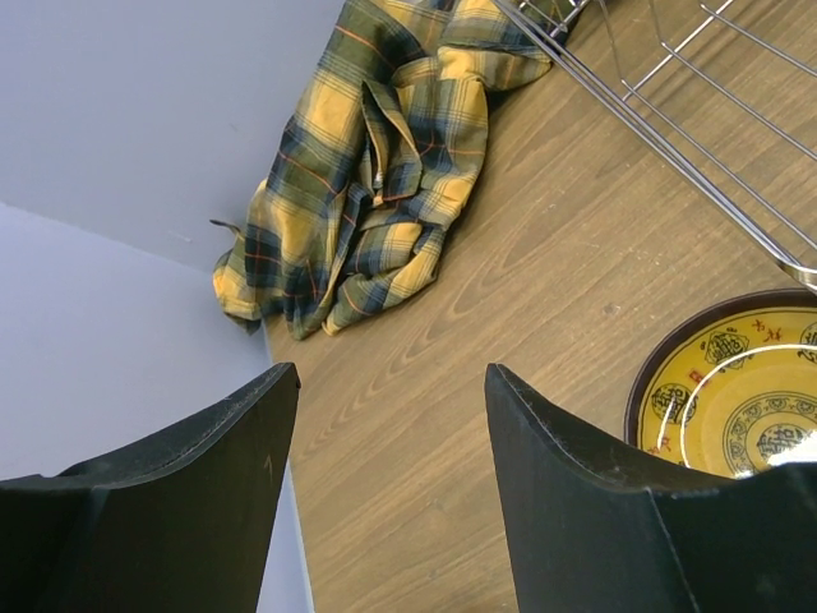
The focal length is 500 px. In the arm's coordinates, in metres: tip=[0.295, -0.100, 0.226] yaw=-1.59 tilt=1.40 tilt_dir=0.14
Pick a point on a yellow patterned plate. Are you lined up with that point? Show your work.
Yellow patterned plate: at (721, 402)
Spot straight below the gripper: (650, 462)
Error right in the image: about 0.045 m
Error up in the image: about 0.025 m
Image right, in the arm's axes = (cos(yaw), sin(yaw)) = (cos(-1.59), sin(-1.59)) = (-0.019, -1.000)
Image up, in the arm's axes = (-sin(yaw), cos(yaw)) = (1.000, -0.019)
Move = error right * image right + error up * image up = 0.045 * (-0.019, -1.000) + 0.025 * (1.000, -0.019) = (0.024, -0.045) m
Goal = tip + move = (0.295, -0.100) + (0.024, -0.045) = (0.319, -0.145) m
Length of the move = sqrt(0.024^2 + (-0.045)^2) = 0.051 m
Lined up (within 0.02 m)? 0.051 >= 0.02, so no
